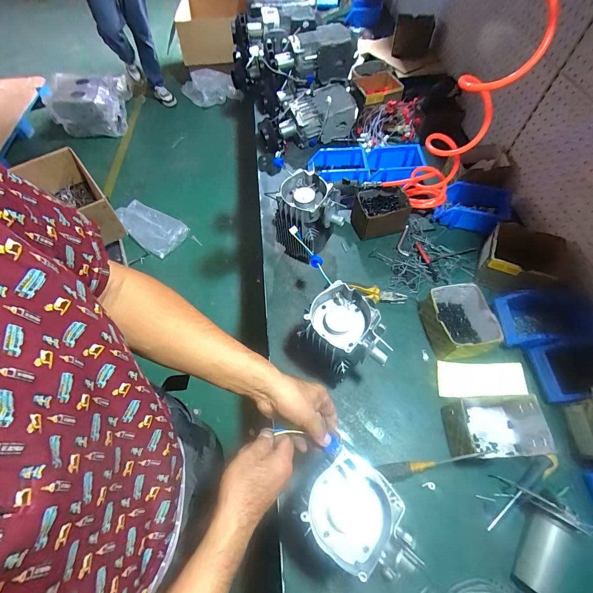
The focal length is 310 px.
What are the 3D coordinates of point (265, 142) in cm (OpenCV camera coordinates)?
(-10.5, -52.1, 104.8)

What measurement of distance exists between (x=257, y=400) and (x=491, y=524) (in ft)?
1.62

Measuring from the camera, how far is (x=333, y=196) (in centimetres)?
70.5

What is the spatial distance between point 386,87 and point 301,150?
15.20 inches

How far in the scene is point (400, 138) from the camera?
44.00 inches

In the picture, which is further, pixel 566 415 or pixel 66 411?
pixel 566 415

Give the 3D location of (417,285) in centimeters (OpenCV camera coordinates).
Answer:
(31.8, -2.8, 81.5)

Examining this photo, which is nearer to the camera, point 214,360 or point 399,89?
point 214,360

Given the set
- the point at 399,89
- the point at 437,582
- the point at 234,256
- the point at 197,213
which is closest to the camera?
the point at 437,582

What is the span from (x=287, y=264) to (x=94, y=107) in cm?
207.0

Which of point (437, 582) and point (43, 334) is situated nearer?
point (43, 334)

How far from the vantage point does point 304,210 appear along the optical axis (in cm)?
70.8

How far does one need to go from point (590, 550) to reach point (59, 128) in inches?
123.52

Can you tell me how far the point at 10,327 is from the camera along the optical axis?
0.633ft

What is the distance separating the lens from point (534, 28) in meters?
0.81

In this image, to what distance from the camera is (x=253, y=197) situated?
2.27 metres

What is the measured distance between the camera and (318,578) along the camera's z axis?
53.3 centimetres

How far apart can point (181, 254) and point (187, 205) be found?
0.68 metres

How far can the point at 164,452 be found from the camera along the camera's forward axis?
1.078 ft

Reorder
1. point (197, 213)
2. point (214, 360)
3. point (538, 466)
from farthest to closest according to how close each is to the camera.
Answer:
point (197, 213)
point (538, 466)
point (214, 360)

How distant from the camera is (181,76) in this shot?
2324 millimetres

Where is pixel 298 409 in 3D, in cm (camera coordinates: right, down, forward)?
(0.3, 15.8, 43.2)

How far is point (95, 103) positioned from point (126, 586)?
258.7 cm
